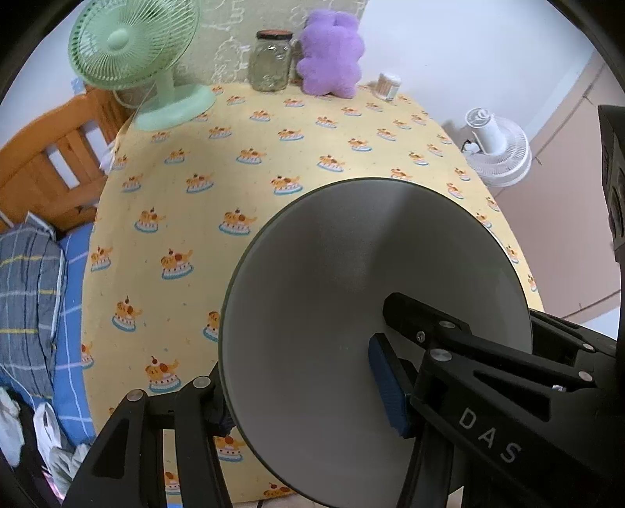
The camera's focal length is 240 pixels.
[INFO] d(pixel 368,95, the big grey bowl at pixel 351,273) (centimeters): 56.5
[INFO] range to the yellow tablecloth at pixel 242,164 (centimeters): 29.3
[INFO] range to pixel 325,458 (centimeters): 7.4
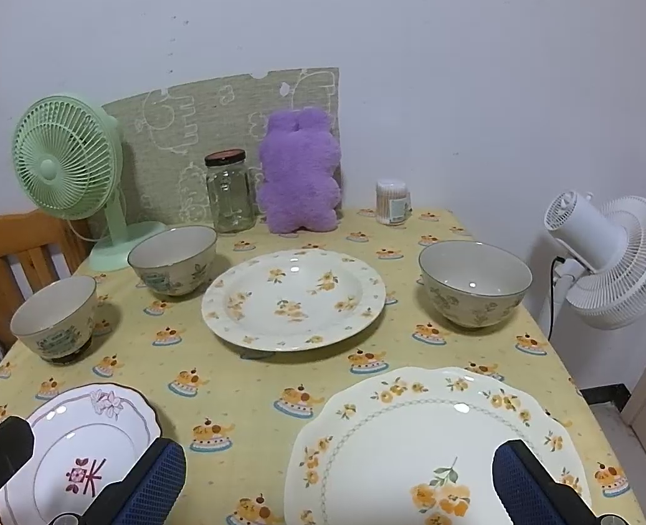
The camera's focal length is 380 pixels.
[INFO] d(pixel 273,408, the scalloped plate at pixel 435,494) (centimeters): 15.7
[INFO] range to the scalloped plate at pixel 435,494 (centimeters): 22.5
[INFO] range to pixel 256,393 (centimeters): 33.3
